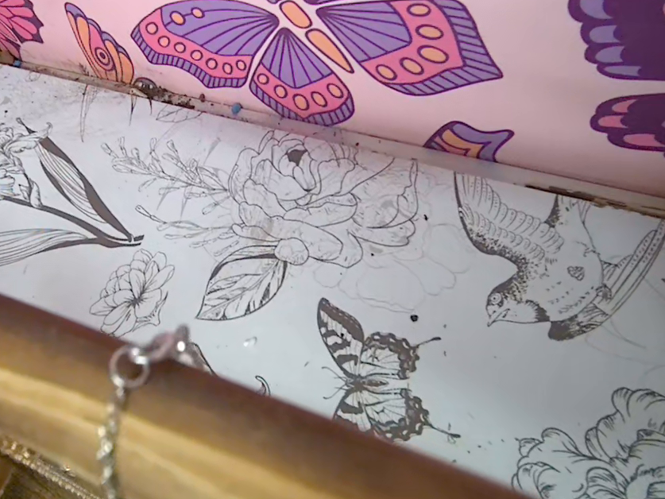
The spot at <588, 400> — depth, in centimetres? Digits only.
32.2
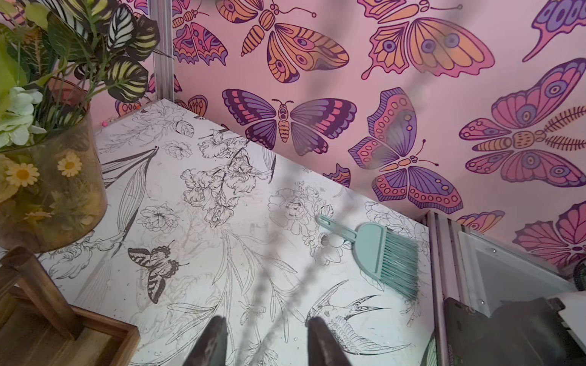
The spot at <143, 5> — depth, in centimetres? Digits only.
53.3
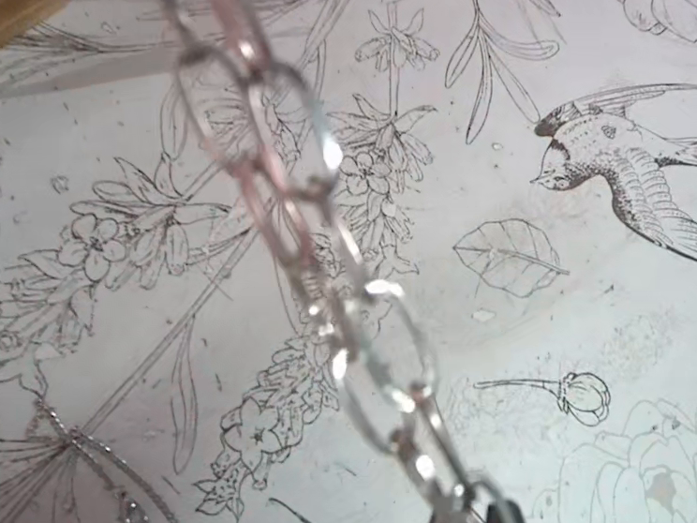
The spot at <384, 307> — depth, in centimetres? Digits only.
24.5
